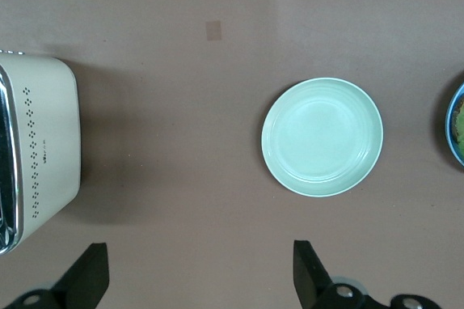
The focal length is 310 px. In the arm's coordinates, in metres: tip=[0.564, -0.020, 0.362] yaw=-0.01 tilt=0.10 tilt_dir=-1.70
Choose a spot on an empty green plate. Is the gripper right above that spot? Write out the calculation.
Empty green plate: pixel (322, 137)
Where the gripper would land: (219, 126)
Error right in the image ≈ 0.173 m
Error up in the image ≈ -0.021 m
Image right, in the arm's axes = (cos(yaw), sin(yaw)) = (cos(-0.01), sin(-0.01)) = (1.000, -0.010)
Image up, in the arm's axes = (-sin(yaw), cos(yaw)) = (0.010, 1.000)
Move = error right * image right + error up * image up = 0.173 * (1.000, -0.010) + (-0.021) * (0.010, 1.000) = (0.173, -0.023) m
Target = tip + move = (0.564, -0.020) + (0.173, -0.023) = (0.737, -0.043) m
Length of the move = sqrt(0.173^2 + (-0.023)^2) = 0.175 m
Lined up (within 0.02 m)? 0.175 >= 0.02, so no
